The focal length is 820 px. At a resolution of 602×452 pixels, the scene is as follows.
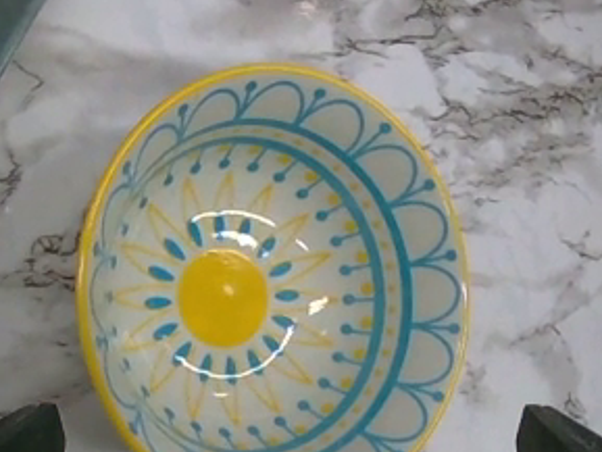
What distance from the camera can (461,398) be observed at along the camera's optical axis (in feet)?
1.03

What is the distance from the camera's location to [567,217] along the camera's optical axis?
1.181 ft

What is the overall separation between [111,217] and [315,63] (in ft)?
0.40

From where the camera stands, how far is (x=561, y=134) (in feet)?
1.19

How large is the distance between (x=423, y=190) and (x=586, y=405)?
163 mm

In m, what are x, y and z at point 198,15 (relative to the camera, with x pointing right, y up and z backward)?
(-0.033, 0.068, -0.276)

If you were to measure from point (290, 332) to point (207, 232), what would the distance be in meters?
0.04

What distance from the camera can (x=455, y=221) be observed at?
251mm

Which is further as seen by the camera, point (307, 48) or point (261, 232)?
point (307, 48)

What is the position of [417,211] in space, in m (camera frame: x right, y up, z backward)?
(0.036, 0.004, -0.254)

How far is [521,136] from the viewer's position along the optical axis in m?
0.35

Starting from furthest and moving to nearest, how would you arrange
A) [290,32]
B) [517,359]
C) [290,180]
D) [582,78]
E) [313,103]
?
1. [582,78]
2. [517,359]
3. [290,32]
4. [290,180]
5. [313,103]

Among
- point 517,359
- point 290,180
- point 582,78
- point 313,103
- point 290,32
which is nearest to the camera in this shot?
point 313,103

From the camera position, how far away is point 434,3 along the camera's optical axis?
33.2 centimetres

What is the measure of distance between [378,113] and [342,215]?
39 mm

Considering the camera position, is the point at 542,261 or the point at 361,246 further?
the point at 542,261

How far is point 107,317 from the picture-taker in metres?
0.22

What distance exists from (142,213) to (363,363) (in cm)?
8.4

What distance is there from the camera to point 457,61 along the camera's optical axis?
0.34 meters

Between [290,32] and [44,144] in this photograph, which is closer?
[44,144]

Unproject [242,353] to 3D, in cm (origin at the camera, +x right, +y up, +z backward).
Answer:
(-1.8, -4.0, -25.6)

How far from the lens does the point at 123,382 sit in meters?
0.21

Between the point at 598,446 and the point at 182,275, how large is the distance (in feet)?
0.51
